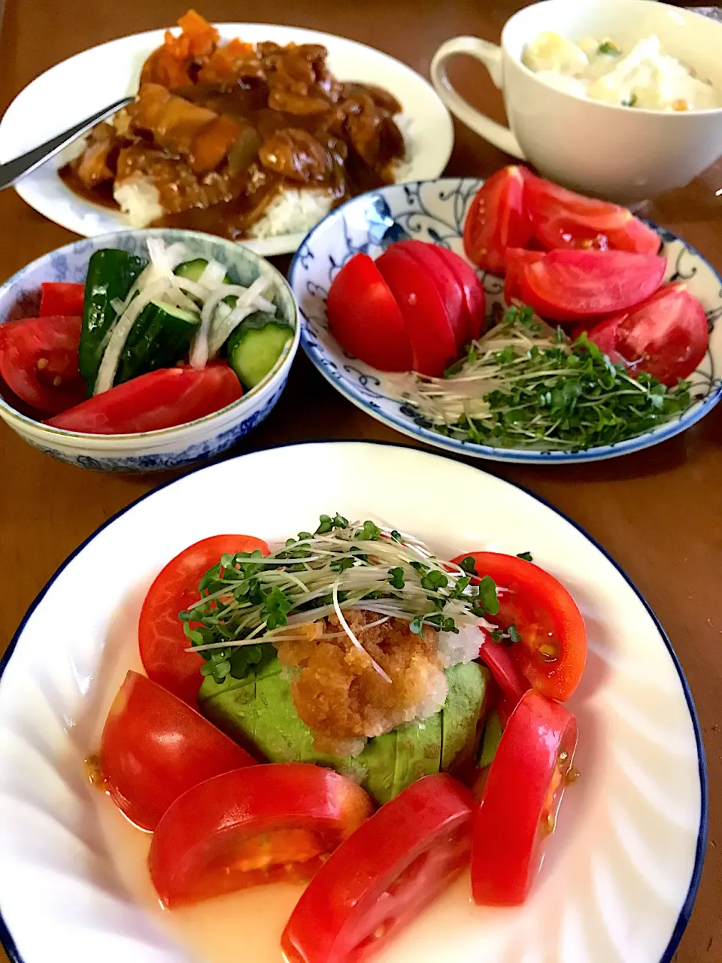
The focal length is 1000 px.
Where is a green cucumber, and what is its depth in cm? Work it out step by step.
Location: (99, 305)
Endpoints: (88, 392), (116, 250)
Span in the image = sqrt((116 - 88)^2 + (392 - 250)^2) = 145 px
True span ≈ 5.9 cm
Distance = focal length * true span / span in the image = 1000 * 5.9 / 145 = 40.7 cm
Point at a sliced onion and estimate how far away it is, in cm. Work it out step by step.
Location: (123, 333)
Endpoints: (92, 392), (159, 277)
Span in the image = sqrt((159 - 92)^2 + (392 - 277)^2) = 133 px
True span ≈ 5.3 cm
Distance = focal length * true span / span in the image = 1000 * 5.3 / 133 = 39.8 cm
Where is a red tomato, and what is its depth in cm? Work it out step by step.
Location: (253, 830)
Endpoints: (150, 867), (364, 791)
Span in the image = sqrt((364 - 150)^2 + (867 - 791)^2) = 227 px
True span ≈ 7.1 cm
Distance = focal length * true span / span in the image = 1000 * 7.1 / 227 = 31.3 cm
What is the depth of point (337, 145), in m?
0.536
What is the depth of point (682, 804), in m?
0.319
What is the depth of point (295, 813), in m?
0.308
